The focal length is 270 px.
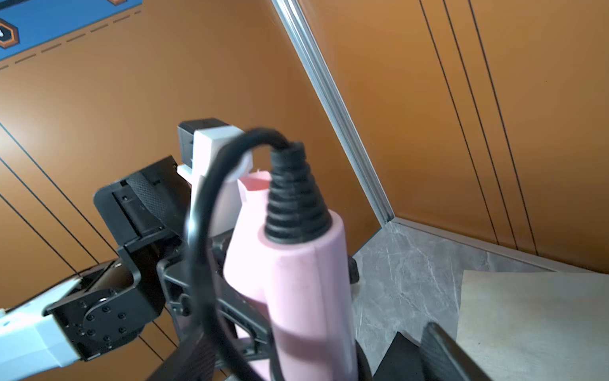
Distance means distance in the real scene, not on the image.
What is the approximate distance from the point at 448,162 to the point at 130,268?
0.575 metres

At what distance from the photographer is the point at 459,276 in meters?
0.538

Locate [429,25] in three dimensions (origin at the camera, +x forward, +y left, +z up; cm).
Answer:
(43.1, -21.0, 25.6)

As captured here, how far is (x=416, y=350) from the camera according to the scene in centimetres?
45.7

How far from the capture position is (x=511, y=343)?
39.2 cm

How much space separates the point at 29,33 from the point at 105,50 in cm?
11.1

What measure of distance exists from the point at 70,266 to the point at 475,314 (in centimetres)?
79.1

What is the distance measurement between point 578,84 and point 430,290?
0.402 meters

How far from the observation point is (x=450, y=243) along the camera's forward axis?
620 mm

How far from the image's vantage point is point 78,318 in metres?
0.242

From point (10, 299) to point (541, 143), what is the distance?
975 millimetres

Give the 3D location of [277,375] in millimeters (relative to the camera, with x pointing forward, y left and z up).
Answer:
(102, 10, -65)

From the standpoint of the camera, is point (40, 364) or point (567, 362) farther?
point (567, 362)

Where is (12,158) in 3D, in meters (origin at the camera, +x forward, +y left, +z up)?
(0.519, 0.538, 0.056)

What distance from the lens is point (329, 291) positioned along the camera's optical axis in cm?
9.0

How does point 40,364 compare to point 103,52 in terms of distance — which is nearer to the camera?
point 40,364

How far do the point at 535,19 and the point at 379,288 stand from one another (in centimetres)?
53.4

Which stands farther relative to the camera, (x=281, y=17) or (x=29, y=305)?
(x=281, y=17)

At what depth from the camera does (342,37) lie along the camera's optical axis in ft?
1.991

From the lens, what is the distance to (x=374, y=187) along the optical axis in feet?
2.716

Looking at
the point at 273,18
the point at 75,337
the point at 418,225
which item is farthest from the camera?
the point at 418,225

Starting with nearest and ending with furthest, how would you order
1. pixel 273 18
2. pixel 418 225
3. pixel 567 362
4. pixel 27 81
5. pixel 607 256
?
pixel 567 362 → pixel 607 256 → pixel 27 81 → pixel 273 18 → pixel 418 225

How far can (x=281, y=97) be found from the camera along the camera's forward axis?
0.706m
